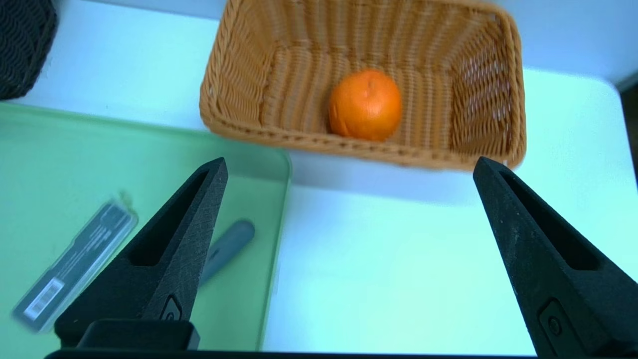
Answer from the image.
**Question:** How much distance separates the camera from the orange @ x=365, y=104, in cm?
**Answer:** 30.1

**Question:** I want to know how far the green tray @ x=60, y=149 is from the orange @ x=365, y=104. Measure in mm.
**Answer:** 333

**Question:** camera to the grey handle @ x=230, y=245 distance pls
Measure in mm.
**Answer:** 310

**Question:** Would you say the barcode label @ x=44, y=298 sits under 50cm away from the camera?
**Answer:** yep

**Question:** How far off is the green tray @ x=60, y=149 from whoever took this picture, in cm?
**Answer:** 35.1

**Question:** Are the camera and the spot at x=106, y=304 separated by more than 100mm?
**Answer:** nope

